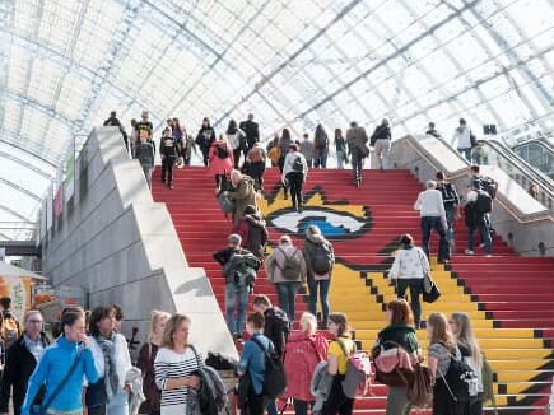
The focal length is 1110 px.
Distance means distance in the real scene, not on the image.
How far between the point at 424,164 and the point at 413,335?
16.8 m

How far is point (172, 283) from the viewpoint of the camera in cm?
1473

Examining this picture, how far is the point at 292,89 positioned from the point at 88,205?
69.8 feet

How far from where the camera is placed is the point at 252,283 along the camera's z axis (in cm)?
1465

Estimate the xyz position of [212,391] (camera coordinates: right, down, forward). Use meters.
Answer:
(-0.51, 1.43, 8.60)

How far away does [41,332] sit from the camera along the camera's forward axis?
400 inches

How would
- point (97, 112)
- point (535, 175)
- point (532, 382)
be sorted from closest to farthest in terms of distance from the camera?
point (532, 382) < point (535, 175) < point (97, 112)

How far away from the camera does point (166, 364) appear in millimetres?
8566

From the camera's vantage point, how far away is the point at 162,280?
15.1 meters

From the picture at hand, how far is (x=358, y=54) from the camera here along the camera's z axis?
4028 cm

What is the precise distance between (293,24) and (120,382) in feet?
112

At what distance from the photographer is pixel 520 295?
1819cm

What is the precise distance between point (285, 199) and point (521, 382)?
940 centimetres

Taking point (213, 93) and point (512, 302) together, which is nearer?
point (512, 302)

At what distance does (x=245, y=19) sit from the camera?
4347cm

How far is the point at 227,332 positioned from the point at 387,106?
1154 inches

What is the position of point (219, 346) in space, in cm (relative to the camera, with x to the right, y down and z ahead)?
(-66, 160, 1270)

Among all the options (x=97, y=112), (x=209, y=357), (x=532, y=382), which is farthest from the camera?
(x=97, y=112)

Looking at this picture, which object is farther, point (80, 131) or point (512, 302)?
point (80, 131)

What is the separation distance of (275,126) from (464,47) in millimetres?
14592

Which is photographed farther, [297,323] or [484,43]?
[484,43]

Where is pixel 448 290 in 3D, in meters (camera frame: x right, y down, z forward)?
(2.79, 1.36, 18.08)

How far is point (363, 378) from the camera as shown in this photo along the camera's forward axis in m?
10.0
